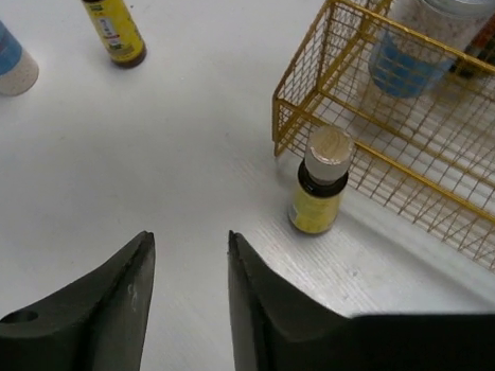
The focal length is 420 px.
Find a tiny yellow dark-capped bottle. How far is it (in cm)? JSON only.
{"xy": [324, 168], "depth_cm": 26.2}
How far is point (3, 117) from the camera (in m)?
0.496
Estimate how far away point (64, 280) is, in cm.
41.5
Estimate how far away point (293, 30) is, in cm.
47.3
